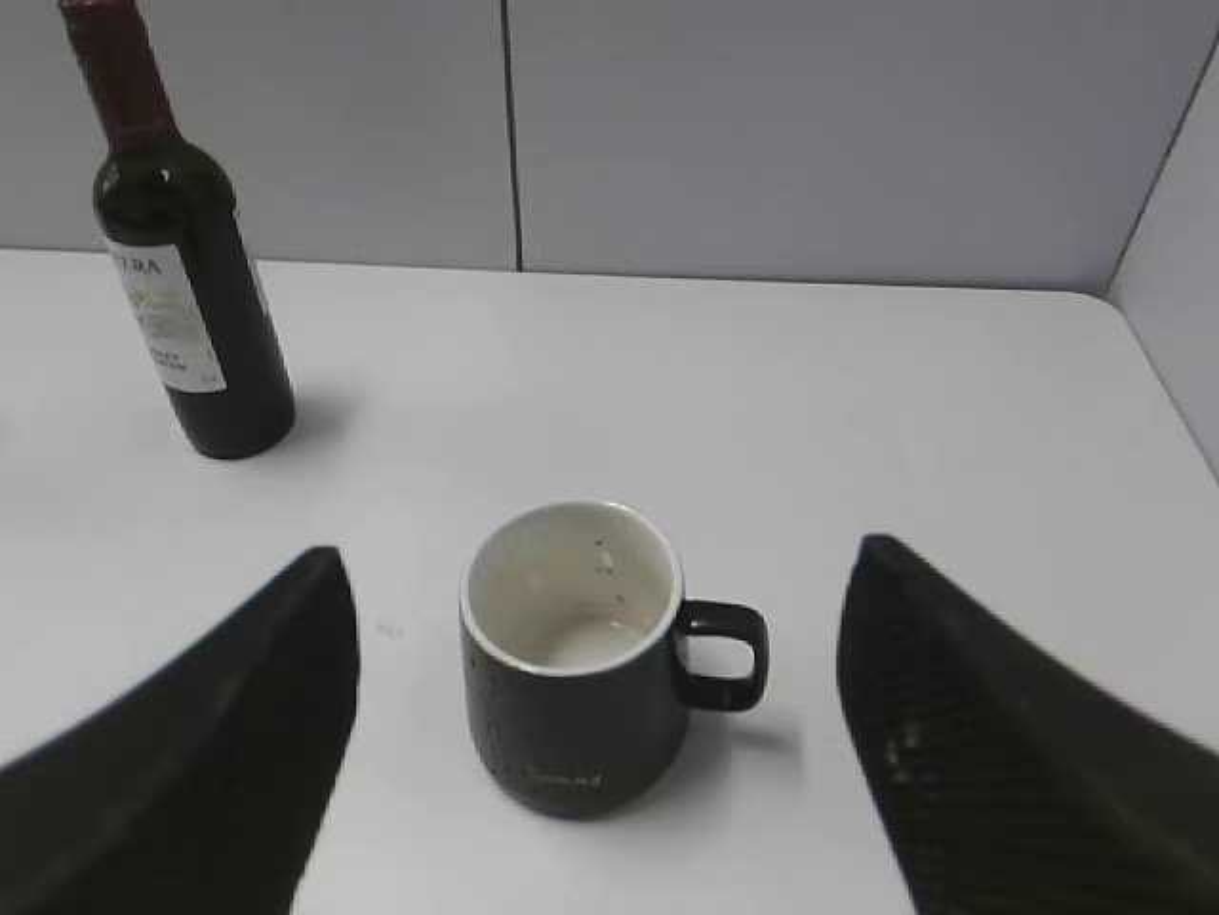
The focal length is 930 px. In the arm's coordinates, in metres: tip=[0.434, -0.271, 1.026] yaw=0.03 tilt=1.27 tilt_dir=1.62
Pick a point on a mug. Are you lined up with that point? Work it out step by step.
Mug: at (578, 614)
Where the gripper would land if lowered vertically: below the image
Offset right in the image ~ -0.020 m
Offset up in the image ~ 0.166 m
Image right, in the arm's axes = (cos(yaw), sin(yaw)) = (cos(0.03), sin(0.03)) = (1.000, 0.030)
Image up, in the arm's axes = (-sin(yaw), cos(yaw)) = (-0.030, 1.000)
Move = offset right * image right + offset up * image up = -0.020 * (1.000, 0.030) + 0.166 * (-0.030, 1.000) = (-0.025, 0.165) m
New position = tip + move = (0.434, -0.271) + (-0.025, 0.165) = (0.409, -0.106) m
Length of the move = sqrt((-0.025)**2 + 0.165**2) = 0.167 m
Lined up (within 0.02 m)? 0.167 >= 0.02, so no
